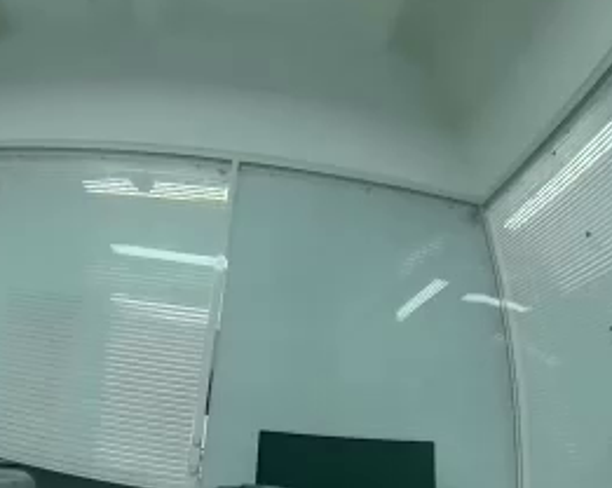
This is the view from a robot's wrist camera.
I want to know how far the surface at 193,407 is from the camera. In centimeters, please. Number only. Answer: 103.8
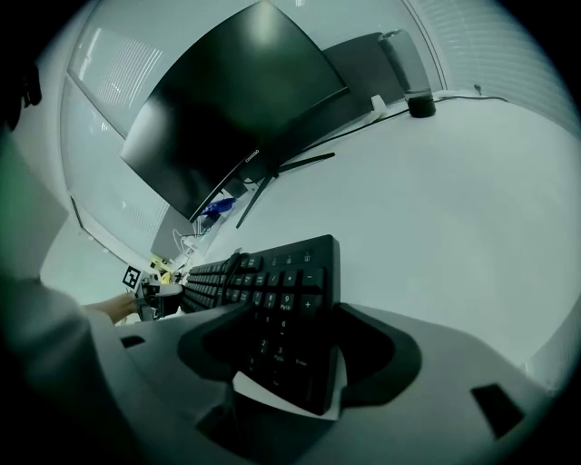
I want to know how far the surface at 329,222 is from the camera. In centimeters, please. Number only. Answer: 20.1
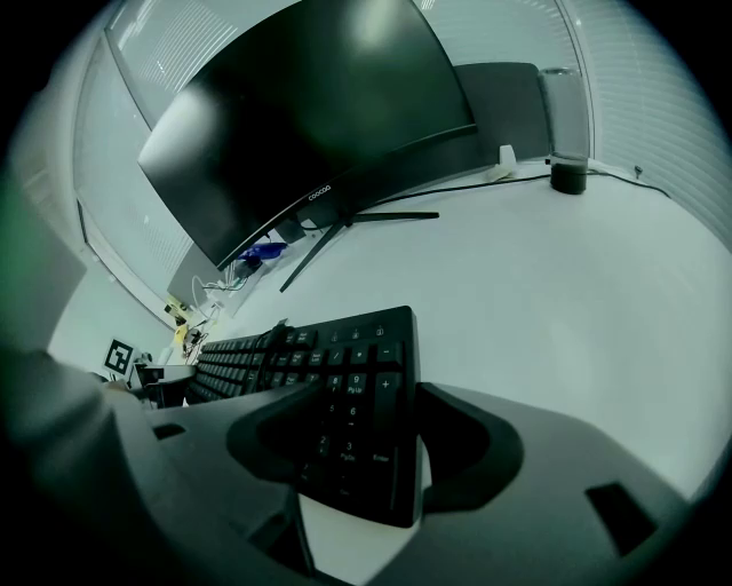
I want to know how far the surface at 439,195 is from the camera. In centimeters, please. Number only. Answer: 31.3
